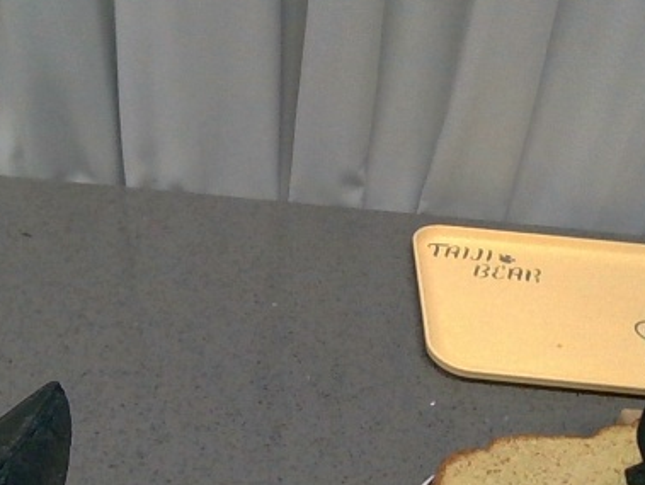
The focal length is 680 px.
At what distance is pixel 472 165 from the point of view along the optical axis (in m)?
0.727

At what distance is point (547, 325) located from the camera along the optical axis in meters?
0.598

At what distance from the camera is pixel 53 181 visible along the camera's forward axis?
30.56 inches

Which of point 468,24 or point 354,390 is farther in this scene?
point 468,24

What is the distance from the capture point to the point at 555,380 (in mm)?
526

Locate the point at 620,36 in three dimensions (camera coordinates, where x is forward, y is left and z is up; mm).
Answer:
(655, -276, 190)

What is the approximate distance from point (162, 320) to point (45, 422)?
49.1 cm

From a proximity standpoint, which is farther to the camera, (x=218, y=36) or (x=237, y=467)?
(x=218, y=36)

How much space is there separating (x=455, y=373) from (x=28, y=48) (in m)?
0.523

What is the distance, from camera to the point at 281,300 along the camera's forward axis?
604mm

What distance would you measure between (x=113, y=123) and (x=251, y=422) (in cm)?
42.4

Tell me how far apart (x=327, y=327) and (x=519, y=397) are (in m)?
0.163

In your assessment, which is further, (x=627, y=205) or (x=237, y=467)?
(x=627, y=205)

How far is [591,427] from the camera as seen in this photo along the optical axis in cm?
49.7

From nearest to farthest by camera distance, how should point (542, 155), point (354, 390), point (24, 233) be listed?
1. point (354, 390)
2. point (24, 233)
3. point (542, 155)

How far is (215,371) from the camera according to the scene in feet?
1.685

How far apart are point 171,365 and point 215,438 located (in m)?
0.085

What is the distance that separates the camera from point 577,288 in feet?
2.152

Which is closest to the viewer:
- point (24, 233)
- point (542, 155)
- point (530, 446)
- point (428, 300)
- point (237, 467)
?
point (530, 446)

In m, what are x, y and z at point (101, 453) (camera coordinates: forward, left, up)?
(0.432, 0.145, -0.139)

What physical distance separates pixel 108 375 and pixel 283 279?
196mm

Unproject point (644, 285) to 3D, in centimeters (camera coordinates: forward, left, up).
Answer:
(67.3, -31.2, -4.2)

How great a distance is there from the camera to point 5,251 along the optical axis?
2.090 ft
